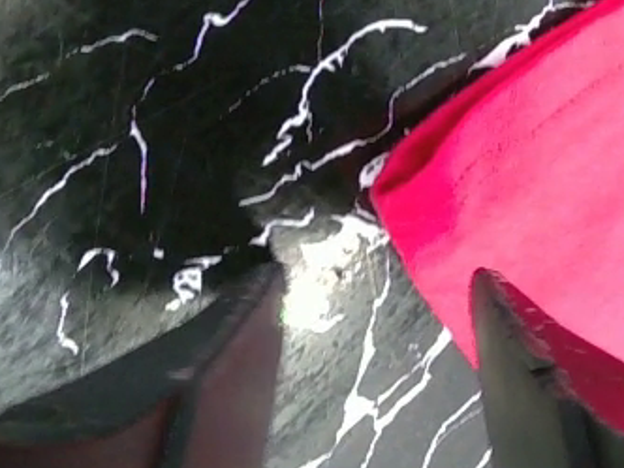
1. Between point <258, 207> and point <23, 93>, which is nearer the lens?
Point <23, 93>
2. How far away from the viewer does point <344, 87> sit, in centimeters?
~13.9cm
3. What is the depth value of point <57, 106>, in centimeters?
~12.6cm
